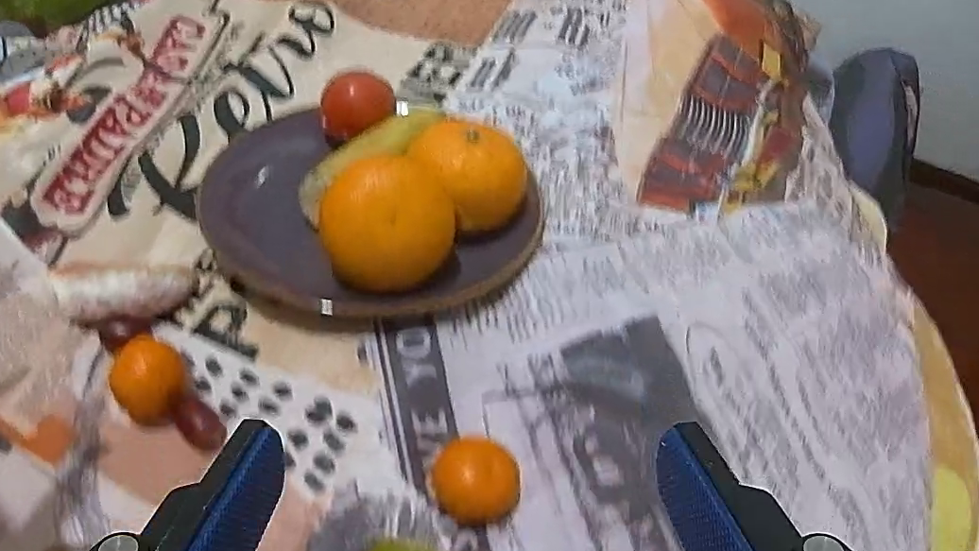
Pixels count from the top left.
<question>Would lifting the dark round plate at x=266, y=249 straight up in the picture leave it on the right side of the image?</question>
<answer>No</answer>
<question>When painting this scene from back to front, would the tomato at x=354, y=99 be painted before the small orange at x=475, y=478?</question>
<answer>Yes</answer>
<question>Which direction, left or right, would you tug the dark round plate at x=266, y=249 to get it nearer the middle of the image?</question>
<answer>Right</answer>
